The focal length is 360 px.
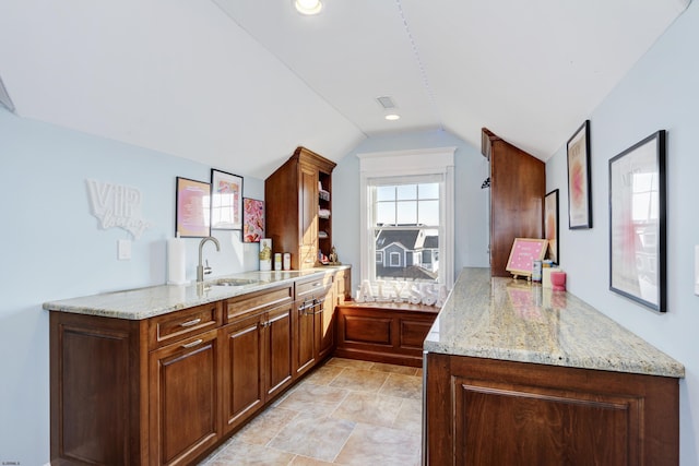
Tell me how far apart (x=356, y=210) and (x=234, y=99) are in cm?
212

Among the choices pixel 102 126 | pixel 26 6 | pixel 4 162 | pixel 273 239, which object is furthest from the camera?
pixel 273 239

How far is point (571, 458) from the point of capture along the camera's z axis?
1100 millimetres

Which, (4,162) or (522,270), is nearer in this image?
(4,162)

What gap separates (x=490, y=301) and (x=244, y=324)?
1546 mm

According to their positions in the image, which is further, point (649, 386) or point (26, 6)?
point (26, 6)

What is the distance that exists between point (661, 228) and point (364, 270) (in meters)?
3.27

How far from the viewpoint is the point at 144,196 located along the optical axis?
2.38 metres

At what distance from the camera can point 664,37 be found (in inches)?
41.9

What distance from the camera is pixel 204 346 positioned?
2.05 metres

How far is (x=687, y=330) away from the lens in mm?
977

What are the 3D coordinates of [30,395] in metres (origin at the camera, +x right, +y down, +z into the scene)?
(-1.59, 0.81, 1.80)

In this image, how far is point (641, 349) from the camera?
1.14 m

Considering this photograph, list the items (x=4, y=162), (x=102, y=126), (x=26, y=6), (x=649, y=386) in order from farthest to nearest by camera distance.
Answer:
(x=102, y=126) → (x=4, y=162) → (x=26, y=6) → (x=649, y=386)

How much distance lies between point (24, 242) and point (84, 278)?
35 cm

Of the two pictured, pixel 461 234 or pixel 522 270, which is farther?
pixel 461 234

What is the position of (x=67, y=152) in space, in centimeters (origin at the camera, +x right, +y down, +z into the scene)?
(-152, -44, 195)

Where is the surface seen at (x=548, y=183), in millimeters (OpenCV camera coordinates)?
(1547, -381, 2799)

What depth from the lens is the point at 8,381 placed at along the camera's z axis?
67.8 inches

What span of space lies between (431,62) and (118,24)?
5.40 ft

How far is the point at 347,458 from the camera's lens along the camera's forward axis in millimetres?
2137

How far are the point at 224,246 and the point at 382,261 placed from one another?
188 cm

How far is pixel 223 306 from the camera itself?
218 cm
